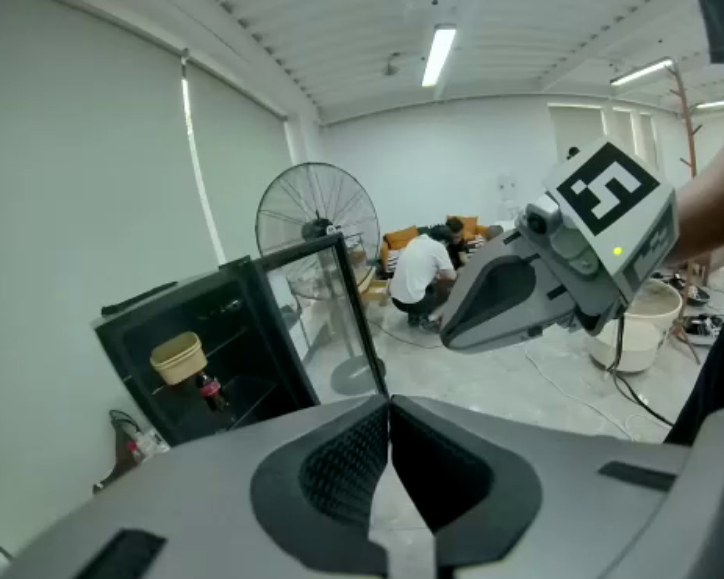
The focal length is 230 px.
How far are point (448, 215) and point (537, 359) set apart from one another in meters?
2.79

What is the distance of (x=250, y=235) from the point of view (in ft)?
6.30

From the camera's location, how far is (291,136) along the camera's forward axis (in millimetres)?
2796

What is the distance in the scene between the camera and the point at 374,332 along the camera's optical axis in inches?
88.98

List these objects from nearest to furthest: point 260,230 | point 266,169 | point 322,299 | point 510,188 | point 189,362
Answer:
point 189,362
point 322,299
point 260,230
point 266,169
point 510,188

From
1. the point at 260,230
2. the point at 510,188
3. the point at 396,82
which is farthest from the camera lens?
the point at 510,188

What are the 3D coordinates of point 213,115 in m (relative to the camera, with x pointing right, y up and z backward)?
(-1.243, 1.389, -1.486)

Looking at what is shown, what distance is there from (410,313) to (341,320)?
1.40 m

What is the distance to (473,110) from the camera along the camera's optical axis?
2931mm

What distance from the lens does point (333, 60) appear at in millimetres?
2048

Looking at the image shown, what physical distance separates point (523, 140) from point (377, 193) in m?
2.60

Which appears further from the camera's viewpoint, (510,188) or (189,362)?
(510,188)

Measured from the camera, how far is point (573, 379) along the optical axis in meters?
1.05

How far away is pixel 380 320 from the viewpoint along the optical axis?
96.98 inches

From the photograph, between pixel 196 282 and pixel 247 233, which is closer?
pixel 196 282

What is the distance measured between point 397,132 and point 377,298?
107.68 inches

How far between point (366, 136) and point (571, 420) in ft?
13.86

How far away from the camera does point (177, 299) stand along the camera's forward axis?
0.46 metres

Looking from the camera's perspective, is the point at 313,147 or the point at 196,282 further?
the point at 313,147

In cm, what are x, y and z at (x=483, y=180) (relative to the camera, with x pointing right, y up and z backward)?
(192.9, 173.7, -323.7)

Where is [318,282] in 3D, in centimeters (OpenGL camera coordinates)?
(-15.2, 2.4, -81.5)

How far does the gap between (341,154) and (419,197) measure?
150.7 centimetres

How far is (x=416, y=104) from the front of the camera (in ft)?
10.17
